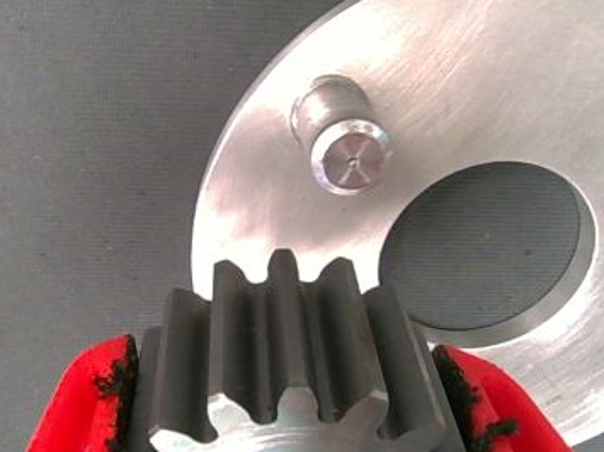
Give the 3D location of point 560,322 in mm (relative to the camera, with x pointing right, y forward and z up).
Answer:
(64, 174, -24)

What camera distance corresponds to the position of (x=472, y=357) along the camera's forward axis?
0.088 meters

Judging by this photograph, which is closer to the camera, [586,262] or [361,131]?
[361,131]

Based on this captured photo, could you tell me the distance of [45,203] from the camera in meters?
0.145

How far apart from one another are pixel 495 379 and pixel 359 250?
0.076m

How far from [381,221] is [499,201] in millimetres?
28

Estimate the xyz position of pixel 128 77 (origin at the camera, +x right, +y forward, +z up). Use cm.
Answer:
(-3.6, 13.5, 3.1)

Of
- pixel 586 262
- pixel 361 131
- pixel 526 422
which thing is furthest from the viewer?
pixel 586 262

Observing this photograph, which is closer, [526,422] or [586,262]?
[526,422]

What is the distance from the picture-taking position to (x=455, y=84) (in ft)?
0.460

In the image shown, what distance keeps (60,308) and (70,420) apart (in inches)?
3.59

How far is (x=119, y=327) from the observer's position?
0.163 m

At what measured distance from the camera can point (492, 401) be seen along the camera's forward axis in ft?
0.267

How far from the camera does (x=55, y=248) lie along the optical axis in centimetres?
15.0

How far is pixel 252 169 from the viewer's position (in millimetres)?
143

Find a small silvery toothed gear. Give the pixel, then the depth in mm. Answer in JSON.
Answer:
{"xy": [286, 444], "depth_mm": 75}

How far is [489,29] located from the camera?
135 mm
